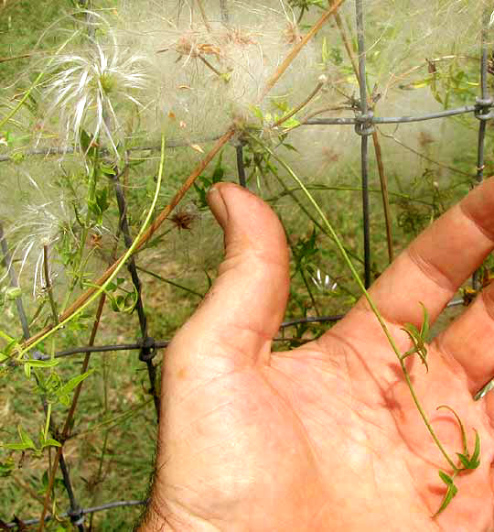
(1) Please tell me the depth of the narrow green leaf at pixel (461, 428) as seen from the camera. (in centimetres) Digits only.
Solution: 41
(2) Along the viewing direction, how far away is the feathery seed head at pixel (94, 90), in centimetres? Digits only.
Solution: 39
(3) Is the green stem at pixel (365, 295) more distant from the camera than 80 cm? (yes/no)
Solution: No
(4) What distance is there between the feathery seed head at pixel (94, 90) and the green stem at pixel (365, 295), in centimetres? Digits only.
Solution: 13
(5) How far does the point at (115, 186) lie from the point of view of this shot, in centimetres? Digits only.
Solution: 41
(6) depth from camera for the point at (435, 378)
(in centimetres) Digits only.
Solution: 44
